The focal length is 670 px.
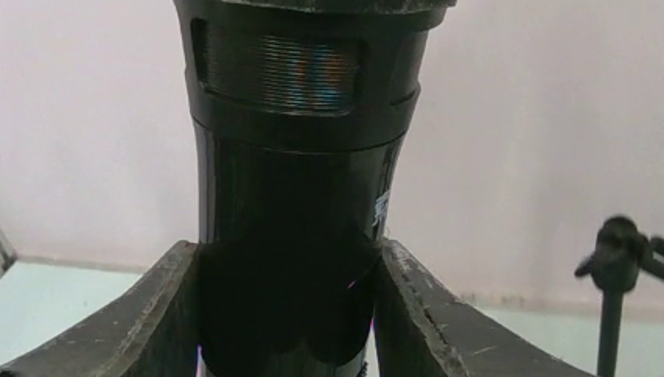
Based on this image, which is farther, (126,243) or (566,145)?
(126,243)

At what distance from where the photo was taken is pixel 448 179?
2.180 feet

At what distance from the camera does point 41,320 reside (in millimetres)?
815

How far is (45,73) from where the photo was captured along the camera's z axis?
28.71 inches

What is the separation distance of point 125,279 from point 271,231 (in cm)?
78.7

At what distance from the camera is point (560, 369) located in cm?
7.9

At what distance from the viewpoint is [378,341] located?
0.402 ft

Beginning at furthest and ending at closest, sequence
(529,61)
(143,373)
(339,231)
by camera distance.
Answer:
(529,61) → (339,231) → (143,373)

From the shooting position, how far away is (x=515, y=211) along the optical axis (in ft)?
2.184

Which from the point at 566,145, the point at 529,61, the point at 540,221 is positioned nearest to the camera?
the point at 529,61

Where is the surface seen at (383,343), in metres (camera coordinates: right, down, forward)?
(0.009, 0.027, 0.117)

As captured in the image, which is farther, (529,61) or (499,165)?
(499,165)

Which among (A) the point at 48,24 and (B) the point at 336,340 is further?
(A) the point at 48,24

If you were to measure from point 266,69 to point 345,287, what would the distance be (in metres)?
0.046

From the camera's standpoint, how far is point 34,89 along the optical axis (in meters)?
0.747

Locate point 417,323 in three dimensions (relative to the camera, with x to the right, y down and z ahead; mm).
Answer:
(12, 19, 96)

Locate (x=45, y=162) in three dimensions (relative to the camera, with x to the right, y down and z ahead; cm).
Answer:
(-35.9, -3.2, 81.7)

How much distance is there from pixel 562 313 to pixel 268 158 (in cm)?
65.0

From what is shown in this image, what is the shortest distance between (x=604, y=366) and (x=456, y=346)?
13.47 inches

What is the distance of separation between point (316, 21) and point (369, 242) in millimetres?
46

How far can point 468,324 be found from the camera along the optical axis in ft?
0.313

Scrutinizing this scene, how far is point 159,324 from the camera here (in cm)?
9.5

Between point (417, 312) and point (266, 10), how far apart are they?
0.161 ft
